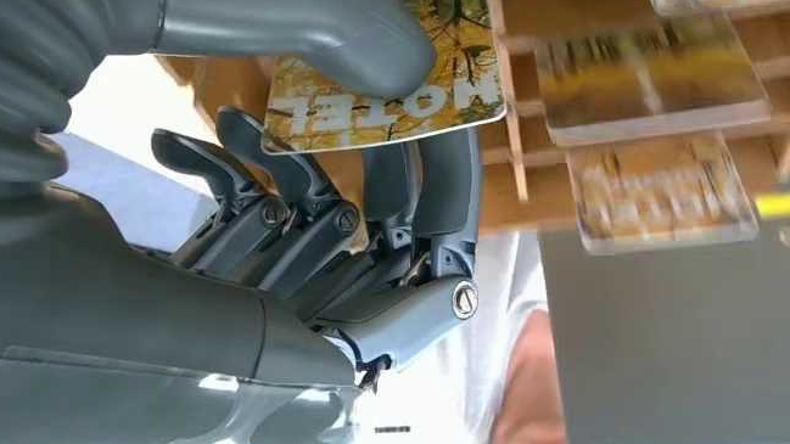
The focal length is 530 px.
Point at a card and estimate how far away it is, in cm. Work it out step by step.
Location: (660, 197)
Opposite edges: (576, 202), (741, 185)
Size in the image = √((741 − 576)² + (202 − 185)²) = 166 px
True size ≈ 4.8 cm
Depth = focal length × true size ÷ size in the image = 530 × 4.8 ÷ 166 = 15.3 cm
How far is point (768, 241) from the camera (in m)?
0.316
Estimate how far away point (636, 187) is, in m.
0.162
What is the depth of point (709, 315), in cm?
30.5
